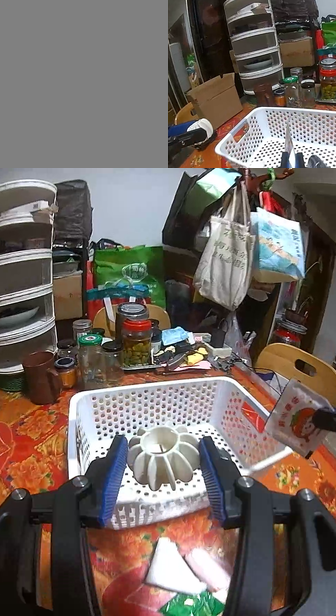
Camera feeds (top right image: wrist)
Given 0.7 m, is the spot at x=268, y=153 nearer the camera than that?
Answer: yes
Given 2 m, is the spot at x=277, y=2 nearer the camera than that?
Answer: yes
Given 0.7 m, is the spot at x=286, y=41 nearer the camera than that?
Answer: no
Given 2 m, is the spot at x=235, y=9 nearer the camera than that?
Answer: yes
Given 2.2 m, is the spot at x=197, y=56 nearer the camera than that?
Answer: yes
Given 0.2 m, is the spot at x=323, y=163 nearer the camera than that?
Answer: no
